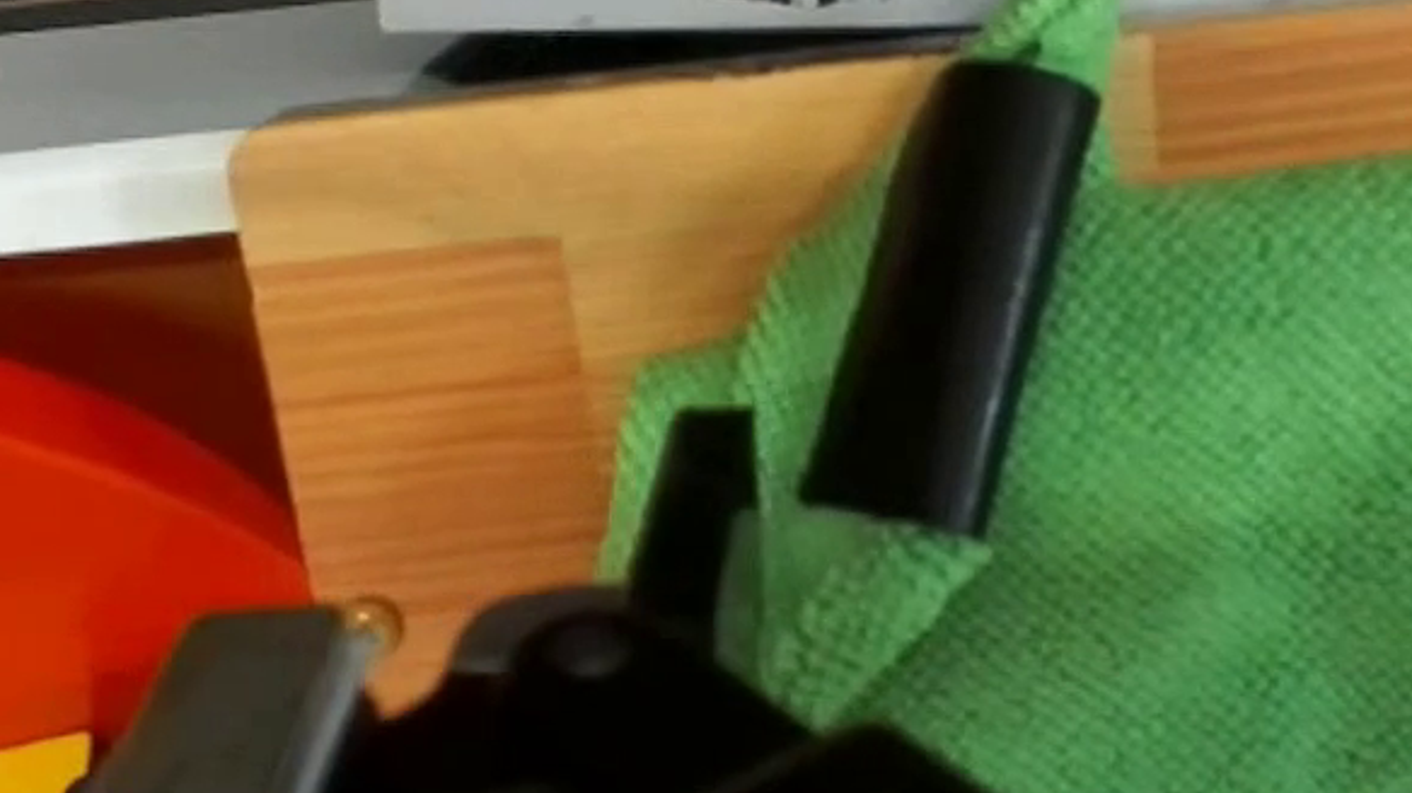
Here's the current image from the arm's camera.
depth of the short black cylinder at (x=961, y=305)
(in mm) Roughly 193 mm.
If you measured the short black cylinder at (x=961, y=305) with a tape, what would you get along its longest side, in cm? Roughly 5.2 cm.
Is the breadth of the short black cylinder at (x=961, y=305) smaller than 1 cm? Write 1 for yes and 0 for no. 0
